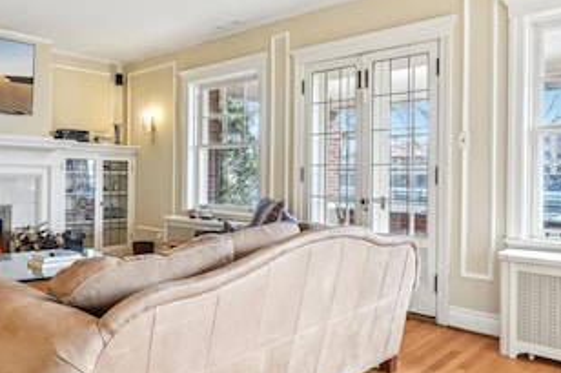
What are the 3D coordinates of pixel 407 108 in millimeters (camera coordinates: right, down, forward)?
(943, -615, 4112)

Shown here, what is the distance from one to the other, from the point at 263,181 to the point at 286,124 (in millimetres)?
610

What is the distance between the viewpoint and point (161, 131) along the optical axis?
5.96 meters

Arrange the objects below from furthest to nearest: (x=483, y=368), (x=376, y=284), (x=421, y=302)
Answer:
1. (x=421, y=302)
2. (x=483, y=368)
3. (x=376, y=284)

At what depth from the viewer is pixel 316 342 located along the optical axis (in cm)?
219

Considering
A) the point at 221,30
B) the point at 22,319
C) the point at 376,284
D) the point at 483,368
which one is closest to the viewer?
the point at 22,319

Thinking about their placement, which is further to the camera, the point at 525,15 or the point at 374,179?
the point at 374,179

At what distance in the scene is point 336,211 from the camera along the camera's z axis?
178 inches

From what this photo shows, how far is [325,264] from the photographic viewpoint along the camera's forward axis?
2.10 m

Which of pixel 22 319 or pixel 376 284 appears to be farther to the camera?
pixel 376 284

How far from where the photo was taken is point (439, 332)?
3777 millimetres

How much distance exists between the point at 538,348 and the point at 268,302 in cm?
217

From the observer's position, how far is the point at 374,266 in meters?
2.49

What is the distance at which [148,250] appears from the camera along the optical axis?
5.75 meters

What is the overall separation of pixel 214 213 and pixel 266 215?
140 centimetres

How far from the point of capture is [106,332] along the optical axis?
4.06 ft

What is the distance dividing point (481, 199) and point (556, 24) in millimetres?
1219

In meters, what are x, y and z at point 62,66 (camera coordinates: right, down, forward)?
(-2.63, -1.45, 5.73)

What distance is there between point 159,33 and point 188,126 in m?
1.08

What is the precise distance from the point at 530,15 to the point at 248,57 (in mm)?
2457

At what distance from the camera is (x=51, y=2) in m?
4.16

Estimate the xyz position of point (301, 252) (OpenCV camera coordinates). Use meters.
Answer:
(0.06, 0.24, 1.93)

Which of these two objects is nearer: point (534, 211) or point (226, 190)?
point (534, 211)
